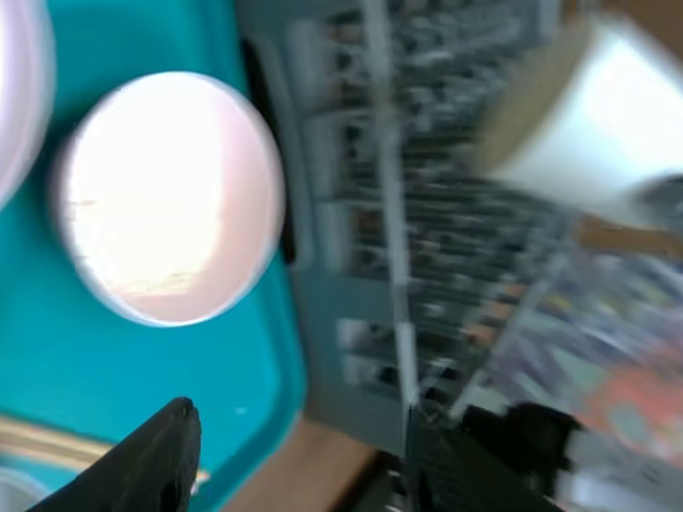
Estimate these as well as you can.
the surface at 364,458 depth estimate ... 49.0 cm.
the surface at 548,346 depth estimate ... 105.5 cm.
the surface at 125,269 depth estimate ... 22.3 cm.
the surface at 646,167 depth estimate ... 19.7 cm.
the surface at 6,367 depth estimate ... 20.0 cm.
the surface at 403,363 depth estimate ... 31.2 cm.
